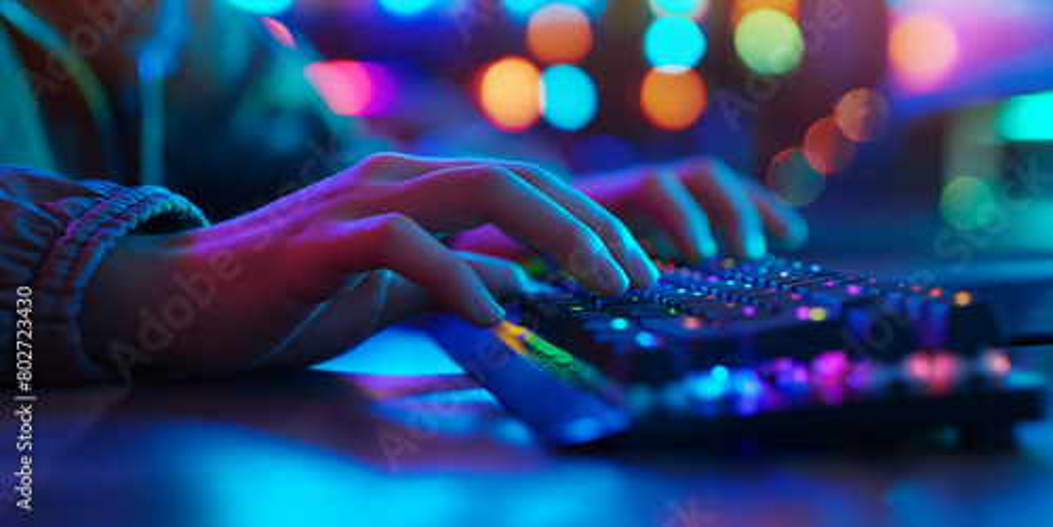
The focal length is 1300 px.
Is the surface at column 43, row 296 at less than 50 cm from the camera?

no

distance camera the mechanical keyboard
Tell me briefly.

50.6 cm from the camera.

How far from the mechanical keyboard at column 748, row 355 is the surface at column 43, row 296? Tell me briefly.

Close to 33.0 cm.

